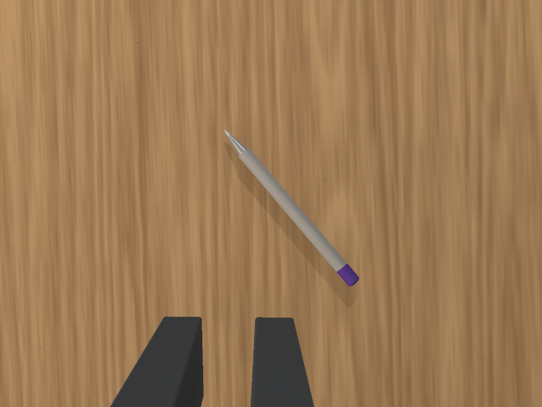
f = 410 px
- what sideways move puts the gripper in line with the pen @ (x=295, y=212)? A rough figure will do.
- Something like 25 mm to the right.
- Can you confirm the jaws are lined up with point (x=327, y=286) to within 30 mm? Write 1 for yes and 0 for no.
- 0
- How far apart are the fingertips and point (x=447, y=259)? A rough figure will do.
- The gap is 171 mm.
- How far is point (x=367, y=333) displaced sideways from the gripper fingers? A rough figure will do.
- For point (x=367, y=333): 67 mm to the right.
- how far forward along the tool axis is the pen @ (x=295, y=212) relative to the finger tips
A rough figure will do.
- Approximately 140 mm.
